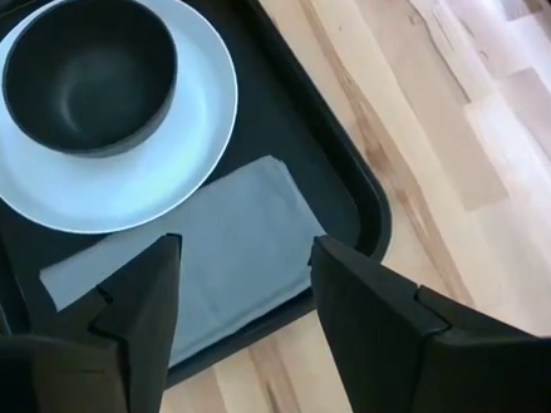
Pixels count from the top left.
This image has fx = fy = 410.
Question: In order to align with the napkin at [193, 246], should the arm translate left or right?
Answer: Left

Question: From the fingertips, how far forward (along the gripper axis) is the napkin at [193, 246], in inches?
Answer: 9.1 in

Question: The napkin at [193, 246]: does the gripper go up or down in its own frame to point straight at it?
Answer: Down

